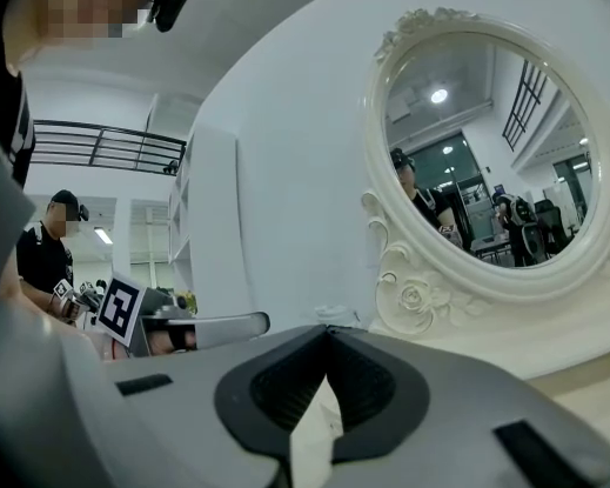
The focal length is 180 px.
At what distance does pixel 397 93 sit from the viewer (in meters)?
0.318

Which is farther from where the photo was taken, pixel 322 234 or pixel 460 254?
pixel 322 234

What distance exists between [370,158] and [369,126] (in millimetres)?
83

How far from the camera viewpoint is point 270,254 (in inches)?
28.08

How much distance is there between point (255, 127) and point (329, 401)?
111.7cm

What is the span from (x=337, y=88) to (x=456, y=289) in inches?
25.92

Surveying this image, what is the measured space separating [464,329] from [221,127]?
68.94 inches

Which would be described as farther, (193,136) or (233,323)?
(193,136)

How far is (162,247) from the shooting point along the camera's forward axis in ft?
11.076

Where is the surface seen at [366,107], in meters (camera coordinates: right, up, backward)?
(0.140, 0.329, -0.342)

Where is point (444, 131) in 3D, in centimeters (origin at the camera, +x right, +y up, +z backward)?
(29.5, 24.4, -26.8)

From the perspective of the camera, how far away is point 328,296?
517 millimetres

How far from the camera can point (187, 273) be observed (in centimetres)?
121.7

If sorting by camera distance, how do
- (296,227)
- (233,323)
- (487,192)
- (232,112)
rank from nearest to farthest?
(233,323)
(487,192)
(296,227)
(232,112)

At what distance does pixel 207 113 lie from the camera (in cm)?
165.1

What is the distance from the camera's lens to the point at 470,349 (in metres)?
0.196

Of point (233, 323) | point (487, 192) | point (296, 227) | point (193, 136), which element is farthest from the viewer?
point (193, 136)

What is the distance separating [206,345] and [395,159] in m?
0.435

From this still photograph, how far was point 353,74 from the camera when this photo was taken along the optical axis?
414mm

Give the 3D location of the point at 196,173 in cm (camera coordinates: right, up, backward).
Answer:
(-53.4, 33.6, -77.0)

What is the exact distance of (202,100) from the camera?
10.222 ft

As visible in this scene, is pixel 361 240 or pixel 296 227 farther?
pixel 296 227

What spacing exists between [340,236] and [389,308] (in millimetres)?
231
